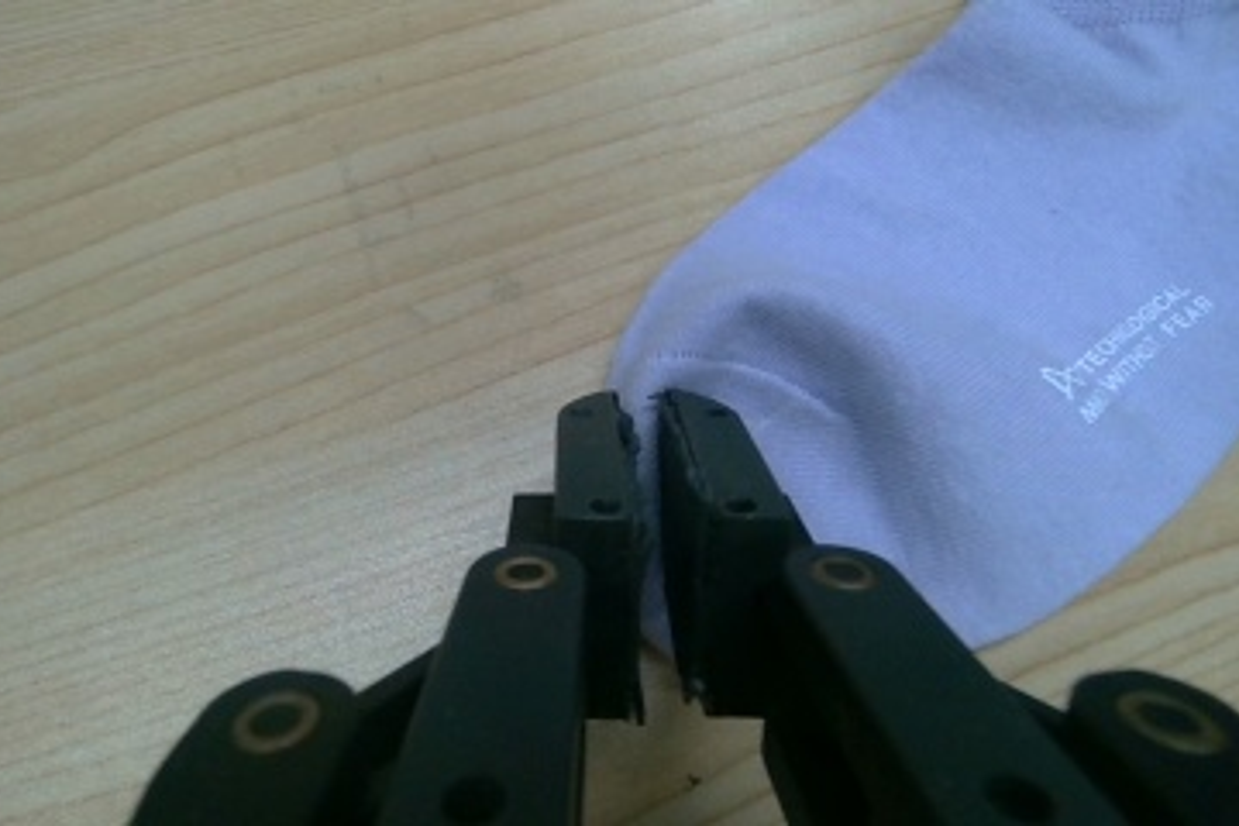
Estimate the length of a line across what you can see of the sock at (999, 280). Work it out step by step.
True span ≈ 8.3 cm
Opposite edges: (859, 115), (1184, 497)
Apparent span = √((1184 - 859)² + (497 - 115)²) = 502 px
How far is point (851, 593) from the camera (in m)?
0.066
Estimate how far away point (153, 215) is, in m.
0.134
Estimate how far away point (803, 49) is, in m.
0.150
